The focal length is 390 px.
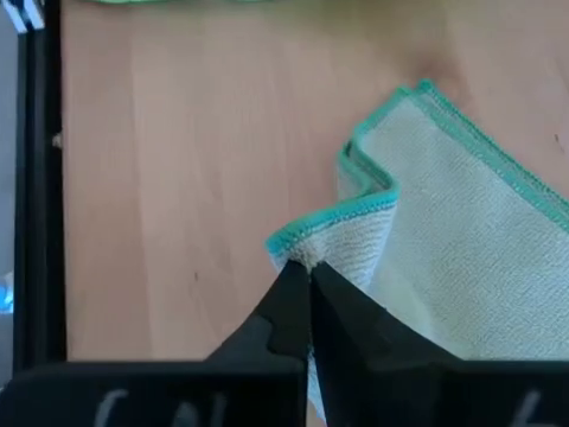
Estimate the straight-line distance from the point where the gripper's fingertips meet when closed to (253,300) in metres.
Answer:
0.096

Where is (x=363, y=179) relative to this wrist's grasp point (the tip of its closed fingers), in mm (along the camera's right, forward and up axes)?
(32, 90, 35)

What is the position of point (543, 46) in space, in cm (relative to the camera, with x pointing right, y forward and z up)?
(13.9, 20.7, 8.9)

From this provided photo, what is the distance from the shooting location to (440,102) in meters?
0.208

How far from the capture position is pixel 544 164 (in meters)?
0.194

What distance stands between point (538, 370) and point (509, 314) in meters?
0.171

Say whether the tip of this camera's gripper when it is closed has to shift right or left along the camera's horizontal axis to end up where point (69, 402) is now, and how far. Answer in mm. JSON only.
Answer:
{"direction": "left", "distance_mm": 27}

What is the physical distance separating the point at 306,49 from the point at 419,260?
0.135 m

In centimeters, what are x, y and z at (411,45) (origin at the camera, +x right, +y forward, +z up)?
(7.2, 21.7, 9.5)

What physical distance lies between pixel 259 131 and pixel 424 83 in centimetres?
9.5

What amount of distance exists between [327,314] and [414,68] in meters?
0.179

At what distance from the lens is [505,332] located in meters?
0.180

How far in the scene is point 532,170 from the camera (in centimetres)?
19.4

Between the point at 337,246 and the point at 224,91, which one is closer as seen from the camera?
the point at 337,246

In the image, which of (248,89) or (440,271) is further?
(248,89)

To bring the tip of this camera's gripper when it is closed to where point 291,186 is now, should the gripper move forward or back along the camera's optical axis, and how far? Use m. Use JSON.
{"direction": "forward", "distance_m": 0.099}

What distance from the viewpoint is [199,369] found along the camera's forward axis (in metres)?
0.034

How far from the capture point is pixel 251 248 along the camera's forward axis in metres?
0.204

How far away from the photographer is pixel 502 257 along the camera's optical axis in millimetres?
187

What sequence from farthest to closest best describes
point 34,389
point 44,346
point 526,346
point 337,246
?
point 44,346, point 526,346, point 337,246, point 34,389

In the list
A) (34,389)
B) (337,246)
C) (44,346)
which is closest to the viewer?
(34,389)

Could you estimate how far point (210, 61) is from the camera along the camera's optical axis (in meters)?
0.232

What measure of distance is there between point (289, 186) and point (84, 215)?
0.398 ft

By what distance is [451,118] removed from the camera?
8.07 inches

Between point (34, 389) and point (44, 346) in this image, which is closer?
point (34, 389)

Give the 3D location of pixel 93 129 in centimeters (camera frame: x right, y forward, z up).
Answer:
(-11.8, 23.3, 5.2)
